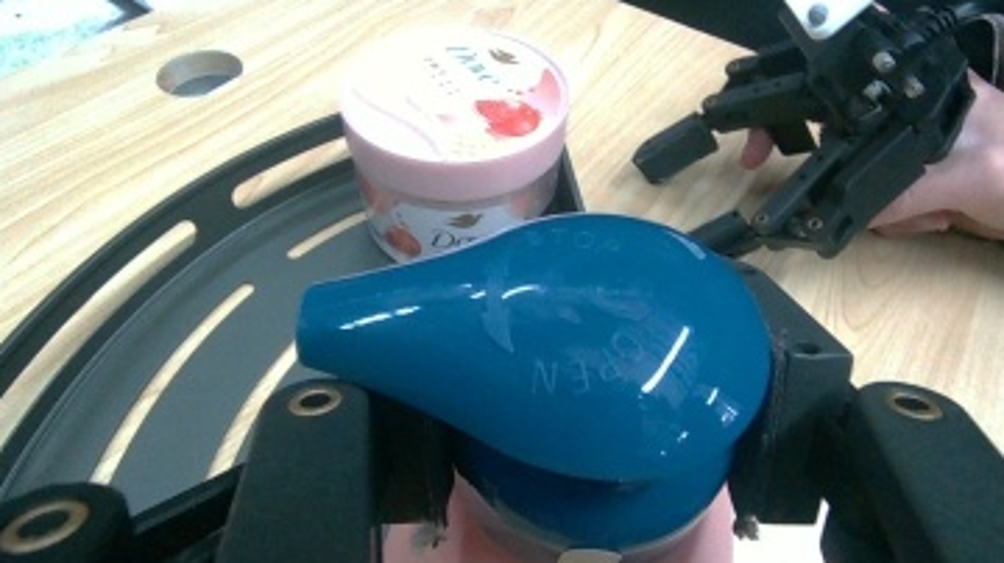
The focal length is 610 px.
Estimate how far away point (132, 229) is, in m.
0.237
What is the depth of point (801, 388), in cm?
7.6
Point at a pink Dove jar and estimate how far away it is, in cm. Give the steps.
Location: (453, 93)
Opposite edges: (354, 160), (567, 103)
Span in pixels = √((567 - 354)² + (160 - 103)²) = 220 px
Actual span ≈ 8.9 cm
Distance = focal length · actual span / span in pixels = 610 · 8.9 / 220 = 24.7 cm
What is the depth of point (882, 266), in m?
0.301
